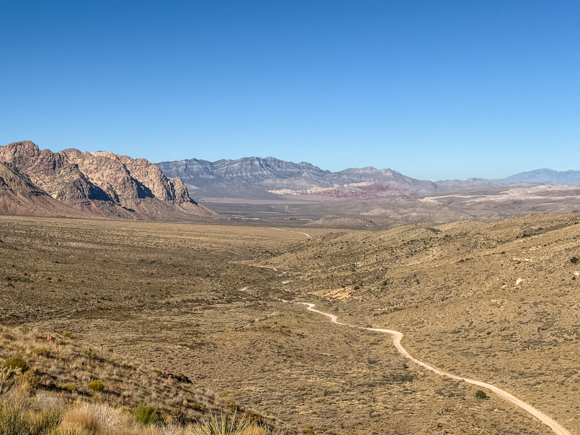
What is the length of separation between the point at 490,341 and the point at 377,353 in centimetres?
788

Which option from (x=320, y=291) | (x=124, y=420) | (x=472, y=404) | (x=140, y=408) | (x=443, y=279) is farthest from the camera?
(x=320, y=291)

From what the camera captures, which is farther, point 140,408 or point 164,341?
point 164,341

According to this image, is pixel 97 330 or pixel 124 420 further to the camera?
pixel 97 330

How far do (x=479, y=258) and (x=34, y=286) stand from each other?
163 feet

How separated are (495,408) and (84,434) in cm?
2579

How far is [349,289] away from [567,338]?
3281cm

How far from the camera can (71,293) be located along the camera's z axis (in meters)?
65.9

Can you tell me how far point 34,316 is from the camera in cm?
5383

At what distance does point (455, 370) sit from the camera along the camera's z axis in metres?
37.3

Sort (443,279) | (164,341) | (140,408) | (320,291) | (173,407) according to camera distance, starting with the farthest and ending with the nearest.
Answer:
(320,291) > (443,279) > (164,341) > (173,407) > (140,408)

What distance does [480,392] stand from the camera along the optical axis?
31701 millimetres

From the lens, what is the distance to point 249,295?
7344 cm

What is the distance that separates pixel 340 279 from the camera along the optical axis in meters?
78.5

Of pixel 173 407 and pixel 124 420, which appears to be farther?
pixel 173 407

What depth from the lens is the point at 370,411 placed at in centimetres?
2876

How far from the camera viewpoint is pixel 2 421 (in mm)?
7591

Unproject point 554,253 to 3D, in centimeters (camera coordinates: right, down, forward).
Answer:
(2422, 342, 5647)

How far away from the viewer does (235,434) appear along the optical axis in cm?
1237

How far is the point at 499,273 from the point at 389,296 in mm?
11162

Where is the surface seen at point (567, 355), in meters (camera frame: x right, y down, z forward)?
(16.54, 8.38, 36.69)

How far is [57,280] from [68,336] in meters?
39.1

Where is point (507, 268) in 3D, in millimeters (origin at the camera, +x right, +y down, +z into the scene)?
(20061, 4875, 56621)
